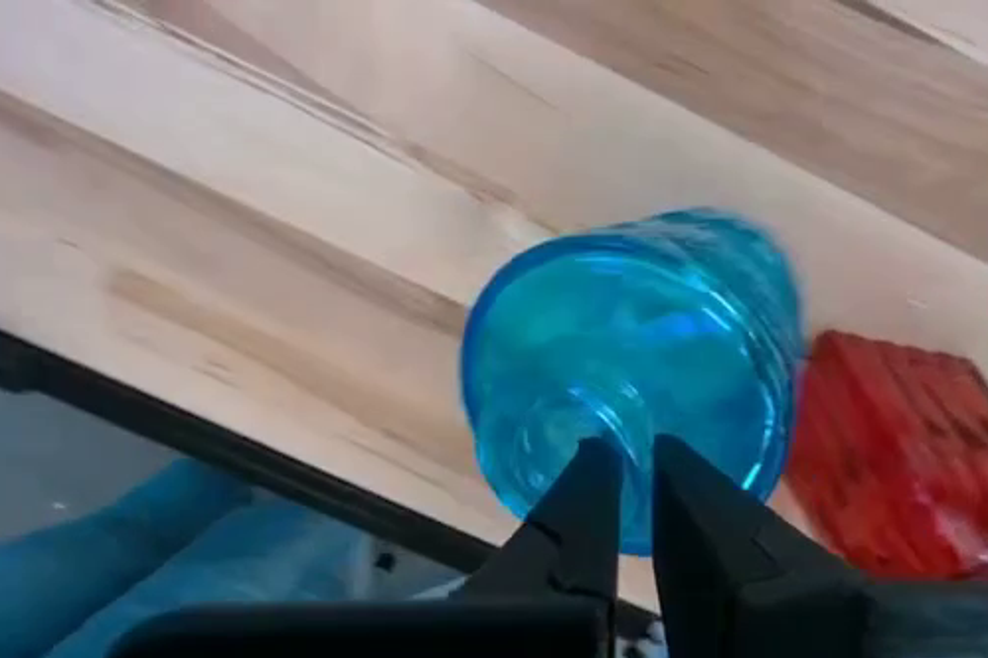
What distance is the red vase at 915,465 from the robot's fingertips? -> About 0.095 metres
What distance is the blue vase at 639,386 from the robot's fingertips? -> About 0.014 metres
